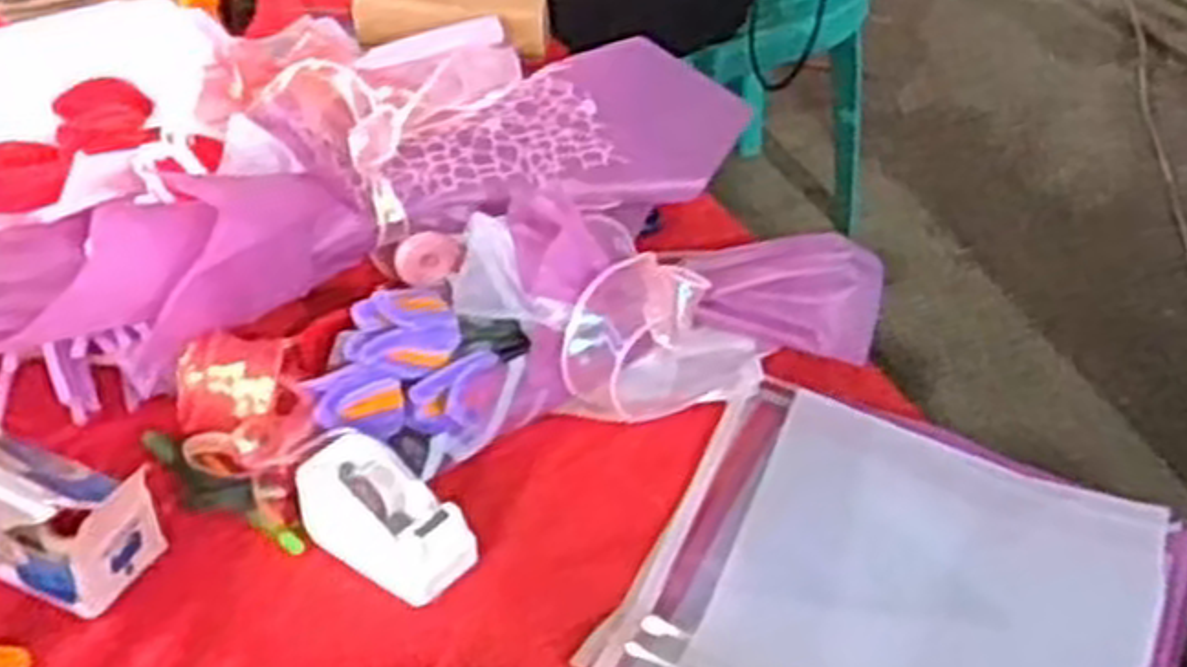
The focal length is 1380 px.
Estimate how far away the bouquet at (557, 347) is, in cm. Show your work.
Edges: (304, 395), (864, 248)
Real size ≈ 36.6 cm
Size in pixels = √((864 − 304)² + (395 − 248)²) = 579 px
Distance from the camera = focal length × real size / size in pixels = 1380 × 36.6 / 579 = 87.2 cm
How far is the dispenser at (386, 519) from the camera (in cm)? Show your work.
Edges: (307, 458), (456, 584)
Real size ≈ 11.0 cm
Size in pixels = √((456 − 307)² + (584 − 458)²) = 195 px
Distance from the camera = focal length × real size / size in pixels = 1380 × 11.0 / 195 = 77.8 cm
